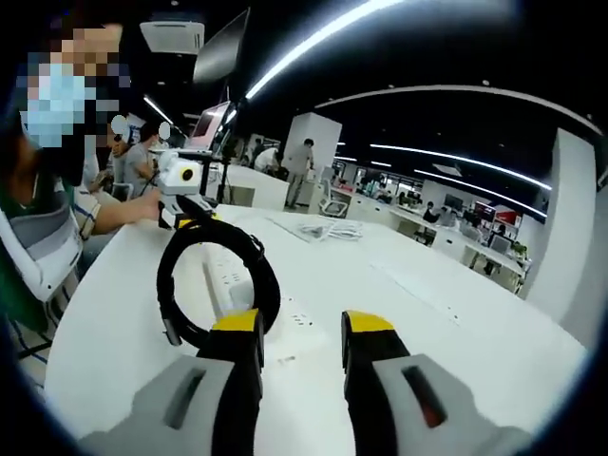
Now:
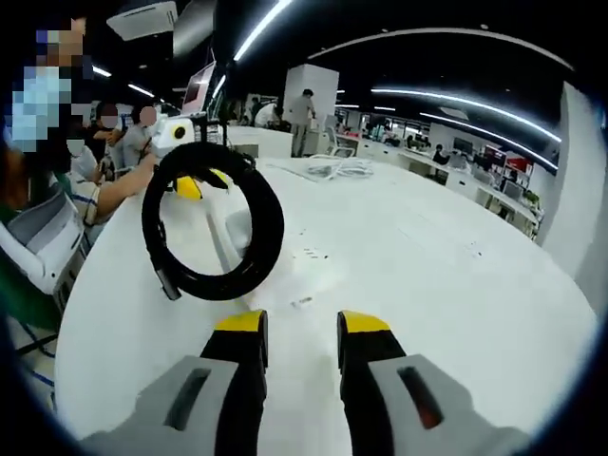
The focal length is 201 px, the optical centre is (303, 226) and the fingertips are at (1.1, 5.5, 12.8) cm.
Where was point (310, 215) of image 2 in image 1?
[300, 278]
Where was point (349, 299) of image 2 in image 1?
[331, 359]
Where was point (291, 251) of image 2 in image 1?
[281, 317]
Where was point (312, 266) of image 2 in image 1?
[298, 331]
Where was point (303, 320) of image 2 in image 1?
[288, 374]
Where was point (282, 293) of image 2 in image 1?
[271, 351]
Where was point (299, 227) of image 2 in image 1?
[290, 293]
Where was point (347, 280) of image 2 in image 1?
[328, 345]
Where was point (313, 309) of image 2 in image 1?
[296, 366]
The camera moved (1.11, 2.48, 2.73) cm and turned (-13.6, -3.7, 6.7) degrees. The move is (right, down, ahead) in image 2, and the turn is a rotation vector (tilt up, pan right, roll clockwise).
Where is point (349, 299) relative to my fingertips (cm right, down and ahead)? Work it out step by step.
In image 1: (331, 359)
Lens distortion: too large to triangulate
Depth ≈ 17.5 cm
Right of the camera ≈ 4.3 cm
Down from the camera ≈ 6.8 cm
From the fingertips = (right, down, depth) − fingertips = (4.3, 6.8, 17.5) − (1.1, 5.5, 12.8) = (3.2, 1.3, 4.7) cm
Between the fingers? no
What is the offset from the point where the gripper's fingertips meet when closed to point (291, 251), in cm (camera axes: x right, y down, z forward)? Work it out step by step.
In image 1: (281, 317)
Lens distortion: too large to triangulate
Depth ≈ 23.3 cm
Right of the camera = (x − centre x) × depth ÷ focal length = (291 − 303) × 23.3 ÷ 201 = -1.4 cm
Down from the camera = (y − centre y) × depth ÷ focal length = (251 − 226) × 23.3 ÷ 201 = 2.9 cm
From the fingertips = (right, down, depth) − fingertips = (-1.4, 2.9, 23.3) − (1.1, 5.5, 12.8) = (-2.5, -2.6, 10.5) cm
Between the fingers? no
